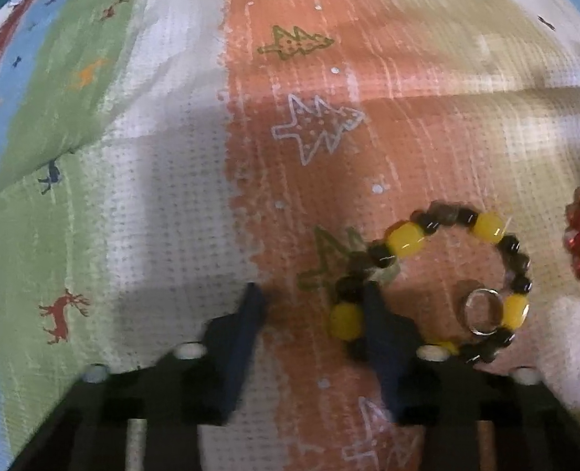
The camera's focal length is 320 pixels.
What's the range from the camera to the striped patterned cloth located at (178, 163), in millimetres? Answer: The depth is 137 millimetres.
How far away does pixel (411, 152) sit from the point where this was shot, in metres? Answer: Depth: 0.129 metres.
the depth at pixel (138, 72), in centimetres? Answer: Somewhere near 16.0 centimetres.
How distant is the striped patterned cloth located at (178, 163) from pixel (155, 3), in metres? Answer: I'd say 0.158 metres.
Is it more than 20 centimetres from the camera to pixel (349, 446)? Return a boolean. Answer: False
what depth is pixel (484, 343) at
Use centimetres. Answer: Its depth is about 10.5 centimetres.
